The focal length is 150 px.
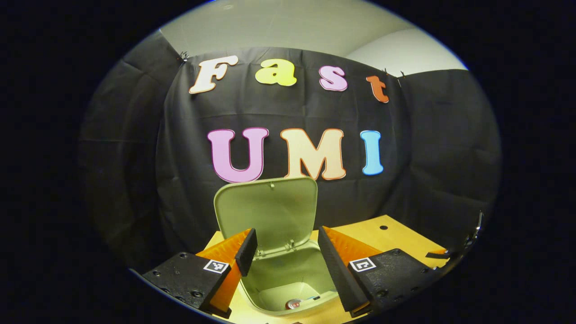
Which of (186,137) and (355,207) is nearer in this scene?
(186,137)

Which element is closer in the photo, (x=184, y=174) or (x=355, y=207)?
(x=184, y=174)

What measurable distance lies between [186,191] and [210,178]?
18.6 cm

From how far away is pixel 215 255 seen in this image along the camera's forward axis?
7.4 centimetres

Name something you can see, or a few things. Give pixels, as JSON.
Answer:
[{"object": "pop can", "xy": [294, 305]}, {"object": "green desktop bin", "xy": [288, 279]}]

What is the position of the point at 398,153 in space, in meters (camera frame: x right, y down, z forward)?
(0.727, -0.076, 0.725)

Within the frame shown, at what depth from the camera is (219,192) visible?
171 millimetres

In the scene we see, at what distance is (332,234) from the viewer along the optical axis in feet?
0.39

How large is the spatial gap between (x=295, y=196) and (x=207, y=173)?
1.839ft

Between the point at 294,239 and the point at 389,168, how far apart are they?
0.79 metres

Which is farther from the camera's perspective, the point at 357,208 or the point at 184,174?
the point at 357,208

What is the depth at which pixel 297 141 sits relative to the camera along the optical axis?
2.149 ft

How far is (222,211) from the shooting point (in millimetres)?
175

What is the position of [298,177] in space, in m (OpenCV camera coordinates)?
(0.017, 0.026, 0.228)

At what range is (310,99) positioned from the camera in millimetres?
659

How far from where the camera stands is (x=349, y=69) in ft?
2.20

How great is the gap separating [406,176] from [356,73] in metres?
0.86

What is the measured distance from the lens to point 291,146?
0.65 metres
